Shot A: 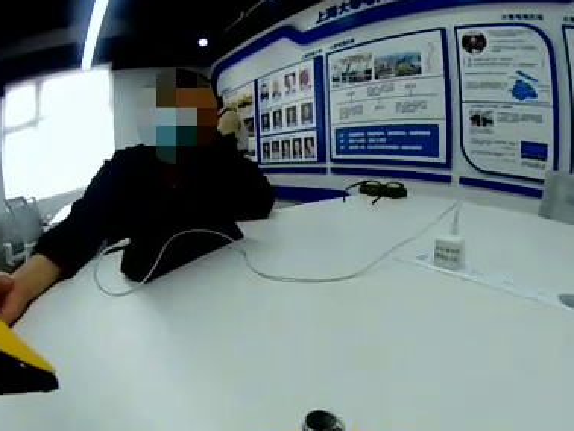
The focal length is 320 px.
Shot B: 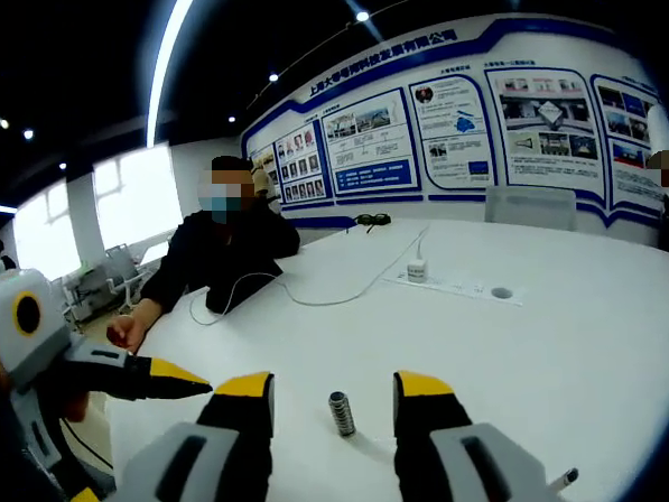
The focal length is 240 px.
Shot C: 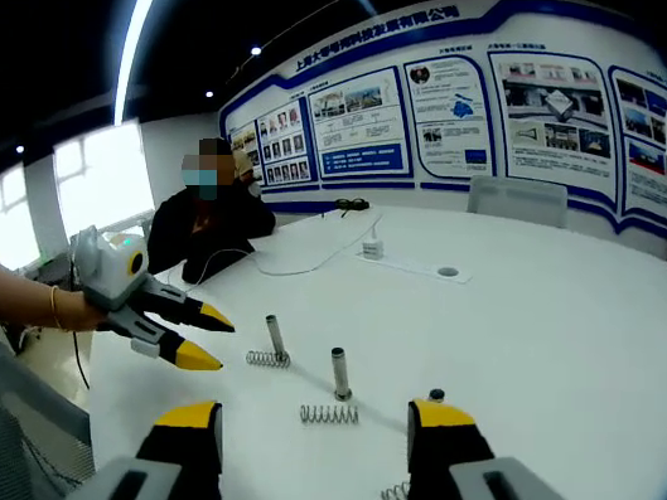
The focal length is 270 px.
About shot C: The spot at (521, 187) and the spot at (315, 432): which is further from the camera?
the spot at (521, 187)

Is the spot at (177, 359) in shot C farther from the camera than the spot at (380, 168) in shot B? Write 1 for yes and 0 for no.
0

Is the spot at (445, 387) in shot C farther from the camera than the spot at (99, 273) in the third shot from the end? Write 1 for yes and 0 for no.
0

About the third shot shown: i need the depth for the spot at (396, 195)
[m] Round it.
roughly 2.45 metres

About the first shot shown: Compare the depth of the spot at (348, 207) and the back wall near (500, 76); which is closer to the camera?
the spot at (348, 207)

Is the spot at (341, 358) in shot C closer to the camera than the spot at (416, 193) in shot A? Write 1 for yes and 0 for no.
1

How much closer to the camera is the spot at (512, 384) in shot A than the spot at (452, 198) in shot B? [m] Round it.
1.78 metres

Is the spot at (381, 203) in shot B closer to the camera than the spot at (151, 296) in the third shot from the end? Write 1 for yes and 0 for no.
0

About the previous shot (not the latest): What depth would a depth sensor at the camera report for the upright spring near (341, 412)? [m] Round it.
roughly 0.15 metres

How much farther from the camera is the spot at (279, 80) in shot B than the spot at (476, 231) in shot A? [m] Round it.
2.25 metres

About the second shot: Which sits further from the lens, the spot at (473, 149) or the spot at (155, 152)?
the spot at (155, 152)

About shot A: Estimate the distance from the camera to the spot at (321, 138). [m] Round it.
roughly 2.98 metres

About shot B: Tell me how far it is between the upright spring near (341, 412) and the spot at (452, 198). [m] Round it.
roughly 2.16 metres

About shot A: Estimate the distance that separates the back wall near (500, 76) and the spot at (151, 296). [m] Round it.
roughly 2.18 metres

